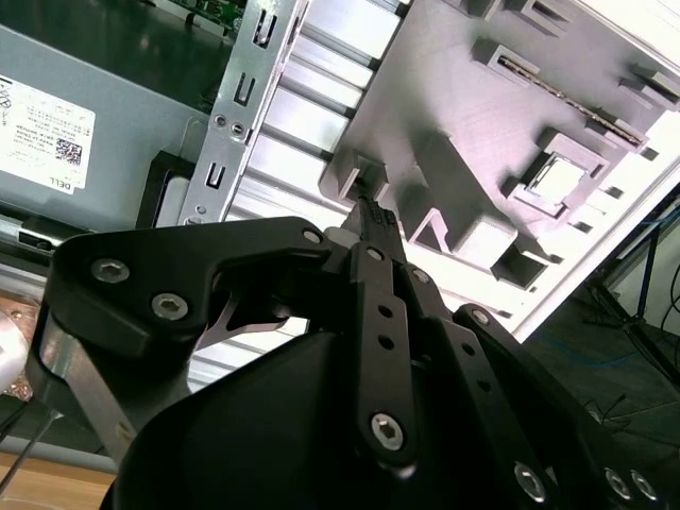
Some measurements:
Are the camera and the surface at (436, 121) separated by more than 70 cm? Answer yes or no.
No
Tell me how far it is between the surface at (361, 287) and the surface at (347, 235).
4.3 cm
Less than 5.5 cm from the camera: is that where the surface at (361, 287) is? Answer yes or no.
No
